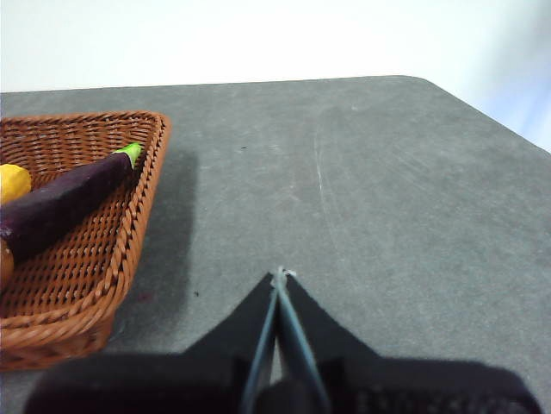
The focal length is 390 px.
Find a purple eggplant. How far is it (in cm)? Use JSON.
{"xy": [65, 204], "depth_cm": 30.1}
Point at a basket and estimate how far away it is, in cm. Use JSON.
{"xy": [82, 250], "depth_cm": 30.5}
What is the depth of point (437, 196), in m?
0.399
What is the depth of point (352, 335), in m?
0.088
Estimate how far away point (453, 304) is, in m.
0.279
